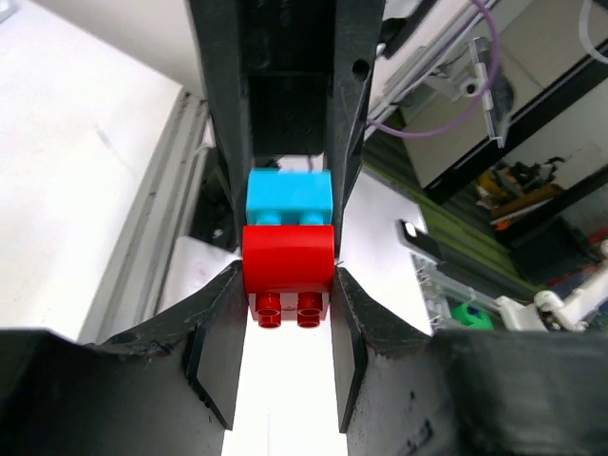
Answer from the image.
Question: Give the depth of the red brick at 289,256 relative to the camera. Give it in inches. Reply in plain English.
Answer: The red brick at 289,256 appears at a camera distance of 5.2in.

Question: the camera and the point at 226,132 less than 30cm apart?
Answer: yes

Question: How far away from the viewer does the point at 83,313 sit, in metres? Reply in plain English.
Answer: Looking through the camera, the point at 83,313 is about 0.370m away.

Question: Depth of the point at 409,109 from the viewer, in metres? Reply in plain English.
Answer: The z-distance from the camera to the point at 409,109 is 4.247m.

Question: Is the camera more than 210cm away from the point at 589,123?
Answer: yes

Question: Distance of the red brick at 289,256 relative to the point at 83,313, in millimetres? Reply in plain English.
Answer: distance from the point at 83,313 to the red brick at 289,256 is roughly 330mm

